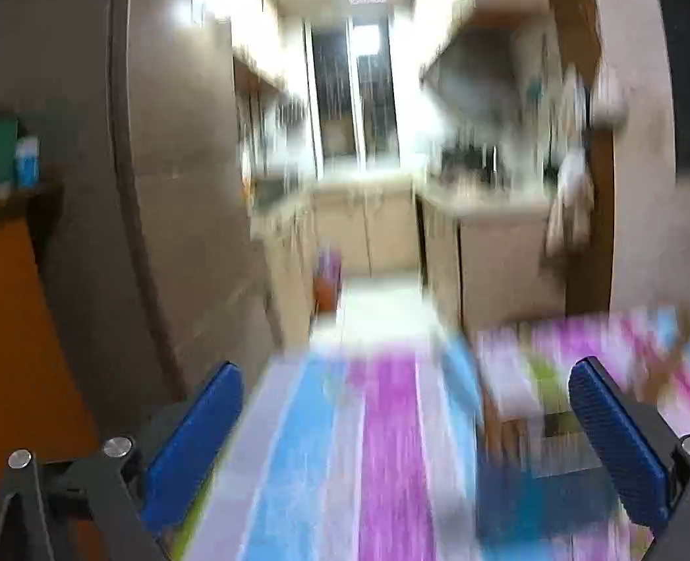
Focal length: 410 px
<question>How far away does the tall grey refrigerator at (76,136) sit from the point where this was shot (cm)?</question>
<answer>65.5</answer>
<question>how much further back is the surface at (132,139) compared to the dark blue container at (530,505)
Use cm.</question>
<answer>39.2</answer>
<question>Which one's further back, the striped cloth at (392,486) or the lit kitchen at (366,123)?</question>
<answer>lit kitchen</answer>
<question>Give the 3D distance separating the lit kitchen at (366,123) and the striped cloth at (392,486). Use cm.</question>
<answer>337.6</answer>
